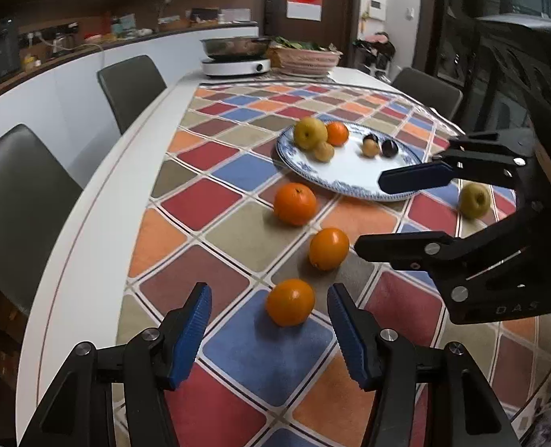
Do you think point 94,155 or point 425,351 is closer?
point 425,351

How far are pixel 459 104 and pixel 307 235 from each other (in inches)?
33.03

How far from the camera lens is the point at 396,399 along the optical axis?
4.8 cm

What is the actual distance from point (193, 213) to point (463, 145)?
248mm

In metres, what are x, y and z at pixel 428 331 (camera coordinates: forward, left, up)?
(0.155, -0.123, -0.086)

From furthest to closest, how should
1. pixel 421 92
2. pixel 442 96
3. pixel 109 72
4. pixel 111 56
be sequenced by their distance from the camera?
pixel 111 56 → pixel 421 92 → pixel 442 96 → pixel 109 72

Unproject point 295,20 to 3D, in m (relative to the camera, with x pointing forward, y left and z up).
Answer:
(1.740, -0.203, 1.940)

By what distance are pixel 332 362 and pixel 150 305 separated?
141 mm

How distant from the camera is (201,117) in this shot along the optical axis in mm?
435

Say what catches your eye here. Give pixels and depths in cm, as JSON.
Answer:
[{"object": "blue-patterned plate", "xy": [356, 178], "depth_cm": 28.9}, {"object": "yellow pear", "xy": [309, 133], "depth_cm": 30.9}, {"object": "pan", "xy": [235, 53], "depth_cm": 65.9}]

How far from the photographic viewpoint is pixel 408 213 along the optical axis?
25.3 cm

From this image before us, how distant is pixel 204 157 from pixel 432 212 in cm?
30.8

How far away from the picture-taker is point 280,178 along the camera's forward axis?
0.288 meters

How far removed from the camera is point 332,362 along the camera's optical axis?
0.143m

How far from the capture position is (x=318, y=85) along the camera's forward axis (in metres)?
0.664

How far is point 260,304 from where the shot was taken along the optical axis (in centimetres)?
17.4

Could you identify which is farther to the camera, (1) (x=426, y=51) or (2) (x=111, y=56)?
(1) (x=426, y=51)

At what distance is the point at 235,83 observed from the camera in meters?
0.650
